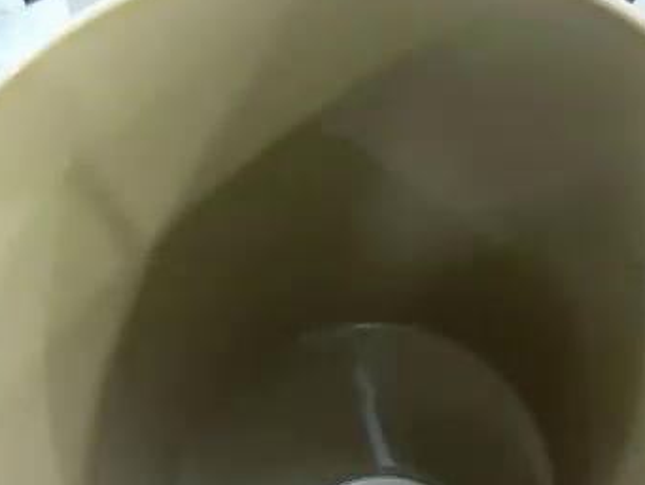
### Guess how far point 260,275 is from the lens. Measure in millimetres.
143 mm

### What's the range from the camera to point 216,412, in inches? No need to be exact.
6 in

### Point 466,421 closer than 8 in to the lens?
Yes

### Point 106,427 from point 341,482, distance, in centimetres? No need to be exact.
6 cm

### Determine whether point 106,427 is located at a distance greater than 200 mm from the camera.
No

